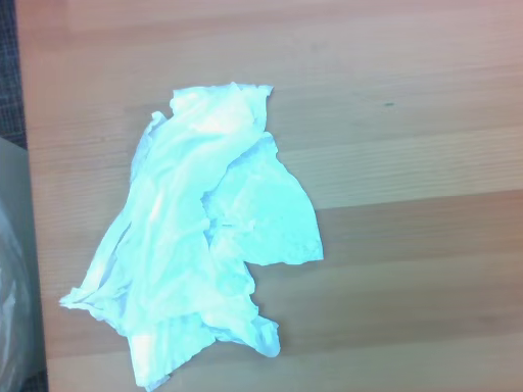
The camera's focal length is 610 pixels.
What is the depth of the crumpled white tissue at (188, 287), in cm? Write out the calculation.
Real size ≈ 22.9 cm
Opposite edges: (140, 386), (266, 130)
Size in pixels = √((266 - 140)² + (386 - 130)²) = 285 px
Distance from the camera = focal length × real size / size in pixels = 610 × 22.9 / 285 = 49.0 cm
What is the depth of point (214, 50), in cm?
51.2
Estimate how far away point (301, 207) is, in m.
0.50
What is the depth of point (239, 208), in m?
0.50
